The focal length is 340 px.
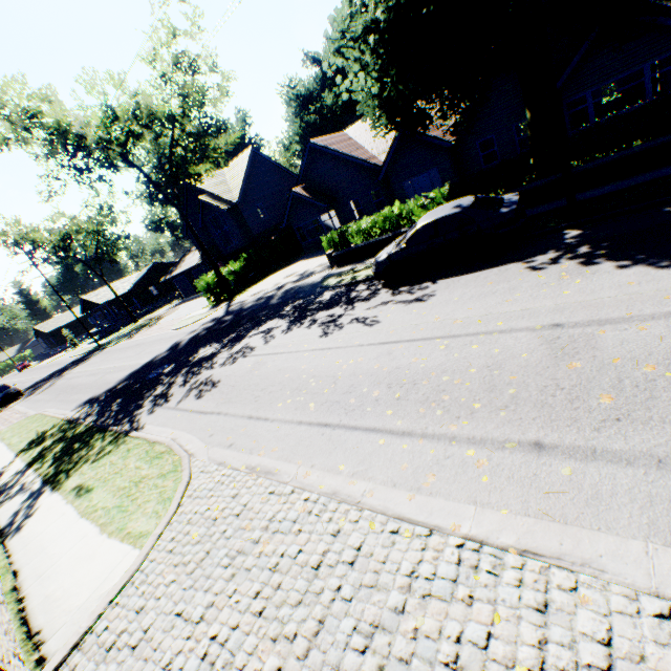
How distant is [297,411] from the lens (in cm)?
683

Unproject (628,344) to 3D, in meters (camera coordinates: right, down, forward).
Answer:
(4.00, 0.12, 4.57)

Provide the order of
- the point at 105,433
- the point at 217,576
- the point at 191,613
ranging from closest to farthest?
1. the point at 191,613
2. the point at 217,576
3. the point at 105,433

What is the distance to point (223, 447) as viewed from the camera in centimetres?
686

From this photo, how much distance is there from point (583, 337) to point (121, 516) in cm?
842

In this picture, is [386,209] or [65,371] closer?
[386,209]

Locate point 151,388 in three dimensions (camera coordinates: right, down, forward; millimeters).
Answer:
(-7348, 2114, 13398)

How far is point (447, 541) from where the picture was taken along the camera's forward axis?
333cm

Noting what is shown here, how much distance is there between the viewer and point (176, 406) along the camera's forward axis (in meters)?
10.3

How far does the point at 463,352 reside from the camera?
6.09 m

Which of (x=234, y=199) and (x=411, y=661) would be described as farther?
(x=234, y=199)

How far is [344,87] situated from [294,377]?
1131cm

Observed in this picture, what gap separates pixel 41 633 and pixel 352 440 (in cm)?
489

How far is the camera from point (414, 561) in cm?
329

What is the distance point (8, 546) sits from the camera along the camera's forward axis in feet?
22.9

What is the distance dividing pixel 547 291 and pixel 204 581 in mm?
7478

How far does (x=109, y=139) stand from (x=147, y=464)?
86.9 ft

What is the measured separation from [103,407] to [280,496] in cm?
1294

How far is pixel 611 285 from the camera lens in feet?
19.5

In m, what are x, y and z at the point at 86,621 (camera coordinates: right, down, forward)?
(-3.24, 3.71, 4.36)

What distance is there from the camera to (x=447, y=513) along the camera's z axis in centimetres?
360

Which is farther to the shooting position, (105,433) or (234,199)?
(234,199)

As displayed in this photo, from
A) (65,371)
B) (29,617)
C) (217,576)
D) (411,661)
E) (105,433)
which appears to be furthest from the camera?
(65,371)
